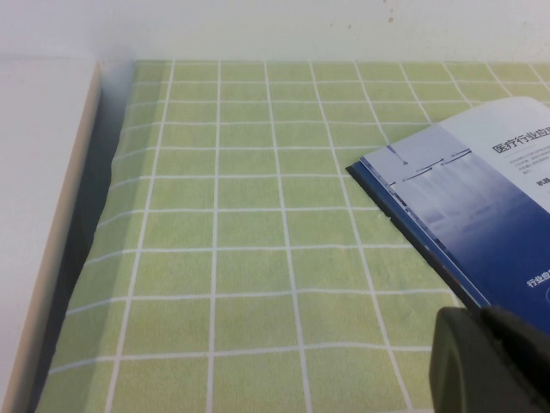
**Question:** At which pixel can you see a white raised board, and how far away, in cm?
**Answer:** <34, 216>, 37.9 centimetres

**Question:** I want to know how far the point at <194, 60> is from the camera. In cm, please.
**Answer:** 60.2

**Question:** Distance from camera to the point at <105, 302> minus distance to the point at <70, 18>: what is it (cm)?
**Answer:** -23.6

